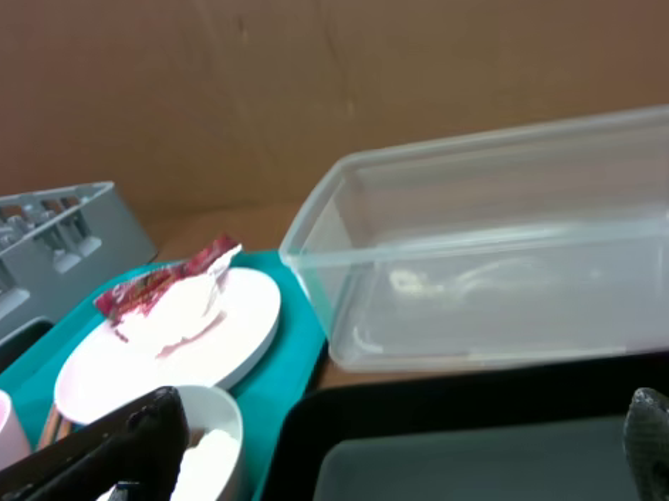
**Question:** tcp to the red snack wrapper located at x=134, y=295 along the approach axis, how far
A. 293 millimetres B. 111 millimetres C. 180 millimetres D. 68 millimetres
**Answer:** A

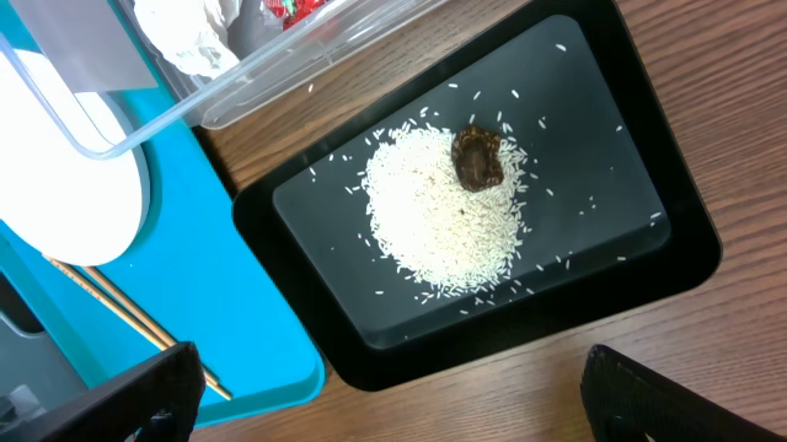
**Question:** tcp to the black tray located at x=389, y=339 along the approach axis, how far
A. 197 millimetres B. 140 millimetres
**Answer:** A

